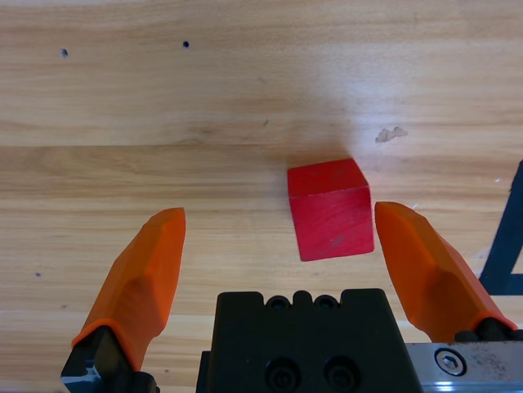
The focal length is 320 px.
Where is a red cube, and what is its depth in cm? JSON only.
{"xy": [329, 192], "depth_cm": 15.6}
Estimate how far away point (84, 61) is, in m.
0.174
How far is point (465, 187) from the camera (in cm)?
19.4
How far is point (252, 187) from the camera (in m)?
0.202
